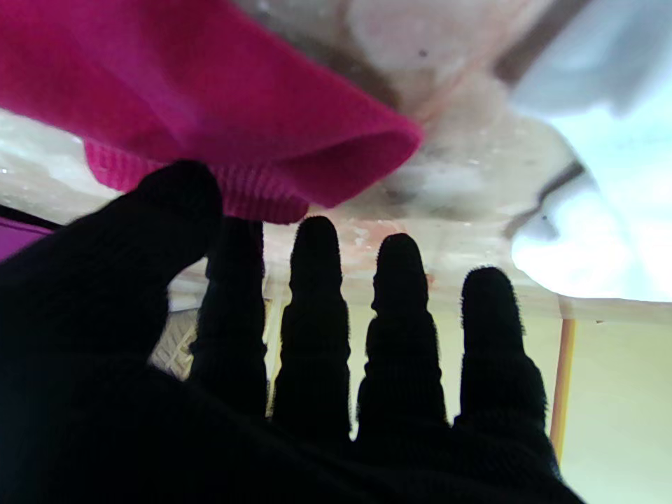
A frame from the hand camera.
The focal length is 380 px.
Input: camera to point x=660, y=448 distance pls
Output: 37.3 cm.
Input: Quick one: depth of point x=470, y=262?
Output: 19.8 cm.
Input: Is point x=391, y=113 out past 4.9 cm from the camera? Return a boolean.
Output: True
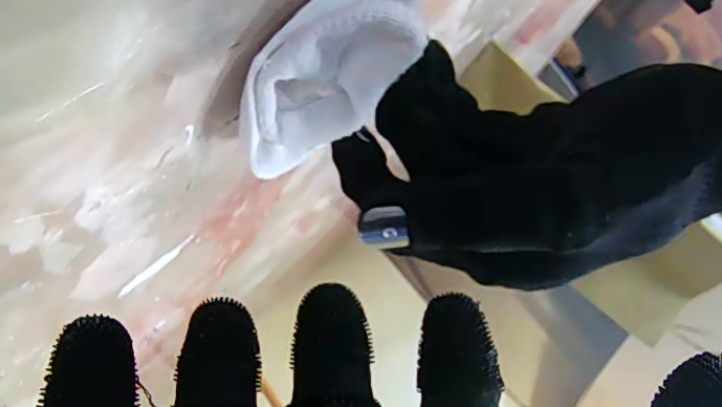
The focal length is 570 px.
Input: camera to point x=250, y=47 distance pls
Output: 19.3 cm.
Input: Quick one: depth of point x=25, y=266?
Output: 17.7 cm.
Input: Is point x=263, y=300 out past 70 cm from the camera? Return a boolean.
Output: False
